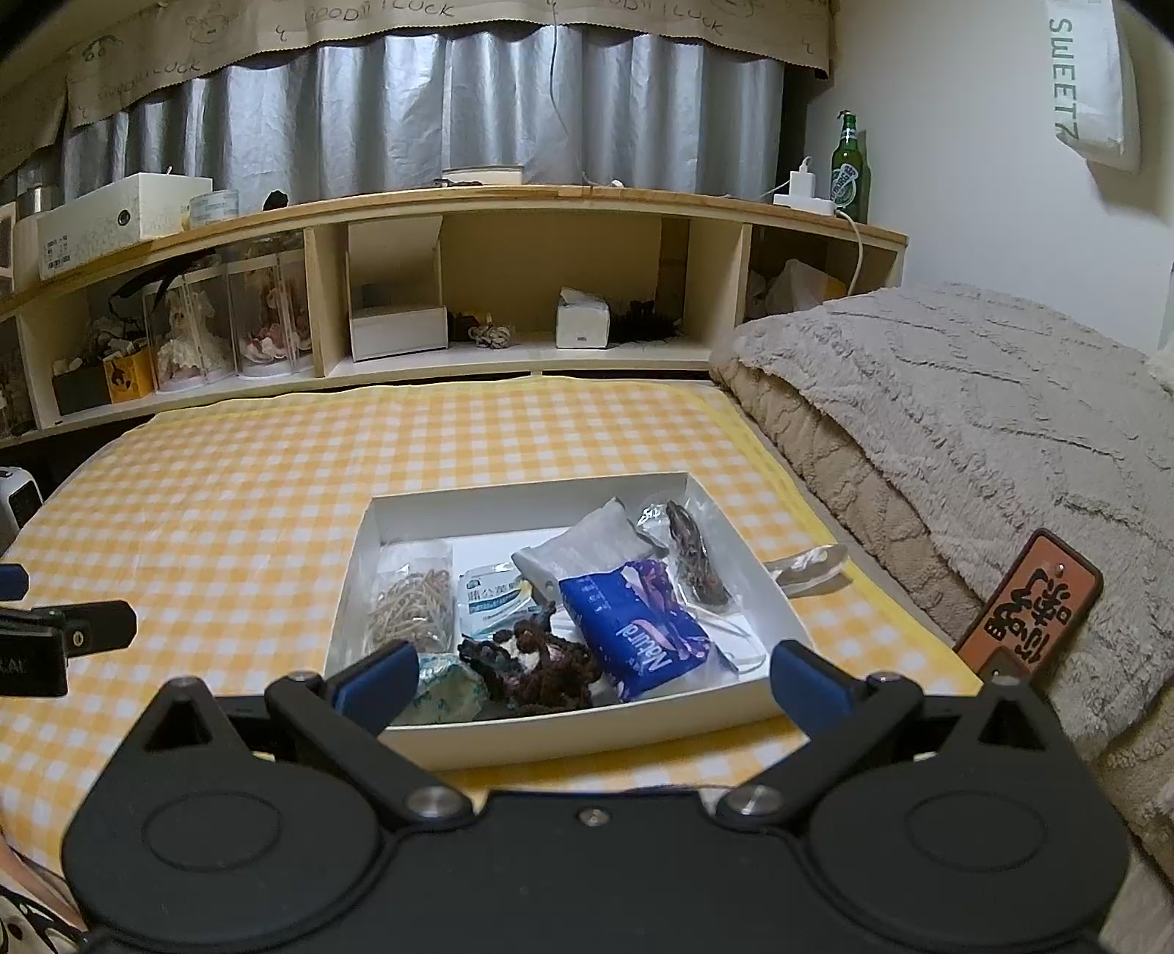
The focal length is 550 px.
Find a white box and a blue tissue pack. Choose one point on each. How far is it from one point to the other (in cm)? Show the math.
White box: pixel (585, 316), depth ~ 90.1 cm
Blue tissue pack: pixel (629, 617), depth ~ 33.6 cm
Offset in the image plane ~ 40.1 cm
Depth offset = 90.1 - 33.6 = 56.5 cm
Straight-line distance = sqrt(offset in the image plane**2 + depth offset**2) = sqrt(40.1**2 + 56.5**2) = 69.3 cm
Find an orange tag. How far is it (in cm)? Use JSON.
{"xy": [1049, 591], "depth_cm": 30.0}
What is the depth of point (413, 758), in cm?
28.2
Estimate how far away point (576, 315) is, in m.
0.901
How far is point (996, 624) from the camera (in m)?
0.334
